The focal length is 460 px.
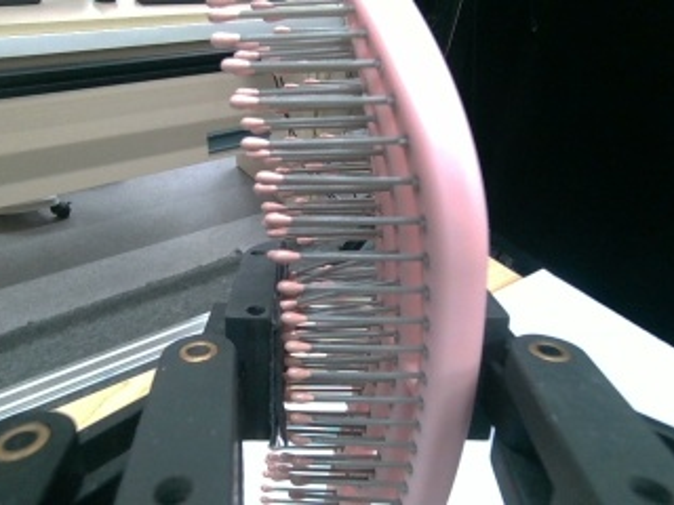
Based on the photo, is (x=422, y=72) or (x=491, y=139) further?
(x=491, y=139)

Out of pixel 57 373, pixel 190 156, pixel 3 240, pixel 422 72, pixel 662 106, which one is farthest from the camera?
pixel 3 240

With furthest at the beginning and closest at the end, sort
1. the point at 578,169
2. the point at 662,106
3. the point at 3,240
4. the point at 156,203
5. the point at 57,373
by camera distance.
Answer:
the point at 156,203 > the point at 3,240 > the point at 578,169 > the point at 57,373 > the point at 662,106

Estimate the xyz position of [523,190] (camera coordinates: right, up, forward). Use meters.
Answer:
(0.525, 0.177, 1.346)

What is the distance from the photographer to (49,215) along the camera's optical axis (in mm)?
1621

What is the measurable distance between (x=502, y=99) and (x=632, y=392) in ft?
3.66

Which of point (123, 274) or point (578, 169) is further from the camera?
point (123, 274)

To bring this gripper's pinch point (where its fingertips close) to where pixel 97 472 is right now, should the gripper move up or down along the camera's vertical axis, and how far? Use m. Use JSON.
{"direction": "down", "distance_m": 0.025}

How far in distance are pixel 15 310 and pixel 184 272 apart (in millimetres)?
490

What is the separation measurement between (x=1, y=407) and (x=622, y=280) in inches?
59.43

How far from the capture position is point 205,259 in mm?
1495

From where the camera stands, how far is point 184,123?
49.94 inches

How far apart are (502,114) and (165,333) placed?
3.727 ft

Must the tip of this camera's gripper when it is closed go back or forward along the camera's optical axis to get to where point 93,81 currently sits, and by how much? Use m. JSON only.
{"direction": "forward", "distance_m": 0.664}

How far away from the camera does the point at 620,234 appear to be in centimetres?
113.5

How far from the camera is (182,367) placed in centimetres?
6.8

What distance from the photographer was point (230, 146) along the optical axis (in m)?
1.40

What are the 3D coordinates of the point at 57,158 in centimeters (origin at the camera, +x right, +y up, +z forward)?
(-72.0, 24.2, 110.9)

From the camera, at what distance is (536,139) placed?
1.27 metres

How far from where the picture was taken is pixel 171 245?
5.079 ft

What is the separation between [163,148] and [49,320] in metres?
0.59

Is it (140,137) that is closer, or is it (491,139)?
(140,137)

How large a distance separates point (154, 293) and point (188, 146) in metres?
0.46

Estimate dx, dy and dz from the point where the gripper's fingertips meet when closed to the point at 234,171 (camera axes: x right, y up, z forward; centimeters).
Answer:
(-46.6, 37.4, 192.0)

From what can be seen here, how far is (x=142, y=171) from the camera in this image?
4.168ft

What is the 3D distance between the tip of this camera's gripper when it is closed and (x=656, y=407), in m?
0.39

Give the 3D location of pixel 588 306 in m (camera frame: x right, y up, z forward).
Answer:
(0.251, -0.054, 0.481)
